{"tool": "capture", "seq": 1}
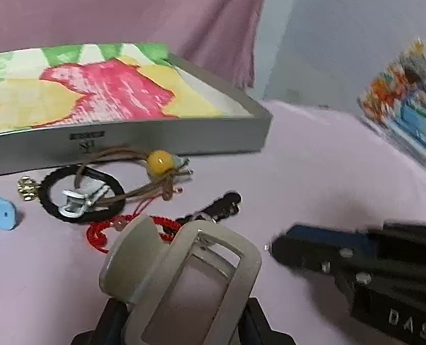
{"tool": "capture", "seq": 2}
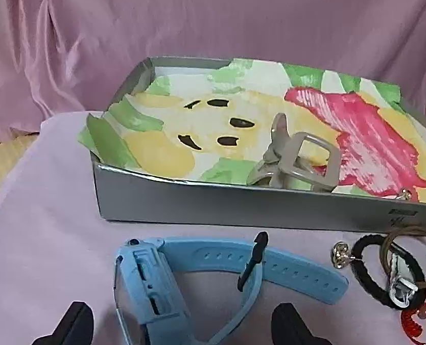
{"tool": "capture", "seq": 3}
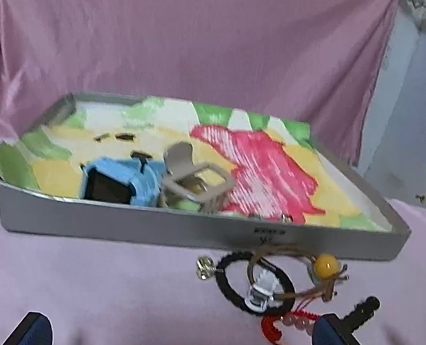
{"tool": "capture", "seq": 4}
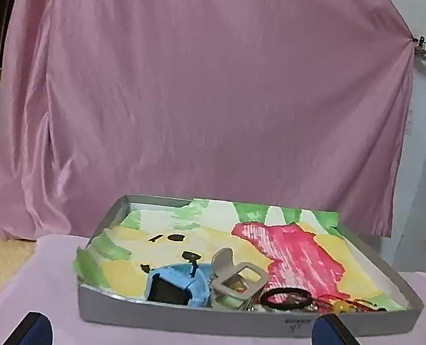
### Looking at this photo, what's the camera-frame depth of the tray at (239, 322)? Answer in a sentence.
The tray at (239, 322) sits about 0.228 meters away.

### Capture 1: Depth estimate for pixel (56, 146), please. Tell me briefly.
Roughly 0.184 meters from the viewpoint.

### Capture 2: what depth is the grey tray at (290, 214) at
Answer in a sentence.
I'd estimate 0.168 meters.

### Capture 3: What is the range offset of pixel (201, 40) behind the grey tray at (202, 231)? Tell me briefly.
0.756 meters, approximately.

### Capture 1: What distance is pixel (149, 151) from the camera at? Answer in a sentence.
It's about 0.227 meters away.

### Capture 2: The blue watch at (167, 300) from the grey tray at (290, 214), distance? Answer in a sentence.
I'd say 0.095 meters.

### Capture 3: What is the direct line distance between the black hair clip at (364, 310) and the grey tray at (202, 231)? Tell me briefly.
Somewhere around 0.129 meters.

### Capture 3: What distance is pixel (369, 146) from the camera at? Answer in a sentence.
It's roughly 1.374 meters from the lens.

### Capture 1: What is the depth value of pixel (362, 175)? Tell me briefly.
Maybe 0.338 meters.

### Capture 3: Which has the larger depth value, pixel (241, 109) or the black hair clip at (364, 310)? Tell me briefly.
Probably pixel (241, 109).

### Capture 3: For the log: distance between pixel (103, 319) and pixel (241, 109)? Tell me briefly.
Roughly 0.987 meters in a straight line.

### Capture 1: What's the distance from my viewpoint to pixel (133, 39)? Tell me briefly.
Close to 0.975 meters.

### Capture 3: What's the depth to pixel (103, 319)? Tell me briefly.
0.141 meters, roughly.

